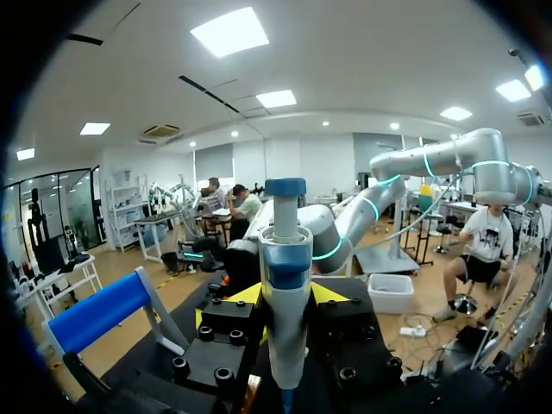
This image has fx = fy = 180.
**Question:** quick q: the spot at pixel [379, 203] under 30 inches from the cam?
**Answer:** Yes.

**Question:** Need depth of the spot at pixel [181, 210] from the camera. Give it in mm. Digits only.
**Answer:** 2591

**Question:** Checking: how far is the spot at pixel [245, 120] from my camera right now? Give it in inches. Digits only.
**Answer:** 140.4

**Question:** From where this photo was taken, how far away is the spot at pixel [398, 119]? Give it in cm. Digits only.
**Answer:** 318.9

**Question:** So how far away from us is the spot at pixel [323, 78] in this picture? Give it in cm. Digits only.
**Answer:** 201.4

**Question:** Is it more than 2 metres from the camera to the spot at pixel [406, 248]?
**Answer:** Yes.

